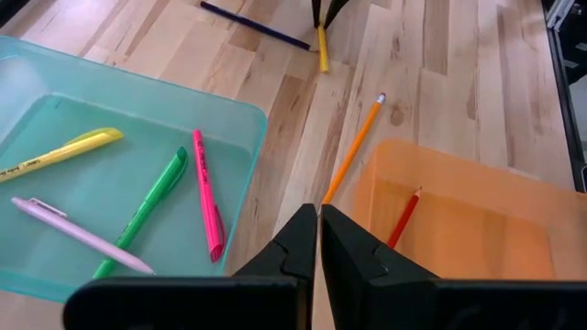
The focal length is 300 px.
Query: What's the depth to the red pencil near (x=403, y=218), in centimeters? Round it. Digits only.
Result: 32
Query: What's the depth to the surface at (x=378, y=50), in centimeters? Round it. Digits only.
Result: 43
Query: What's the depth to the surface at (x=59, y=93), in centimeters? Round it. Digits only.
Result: 31
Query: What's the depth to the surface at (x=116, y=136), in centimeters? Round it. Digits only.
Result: 30
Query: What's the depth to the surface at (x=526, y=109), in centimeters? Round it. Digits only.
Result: 43
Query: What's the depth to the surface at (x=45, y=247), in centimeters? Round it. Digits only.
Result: 25
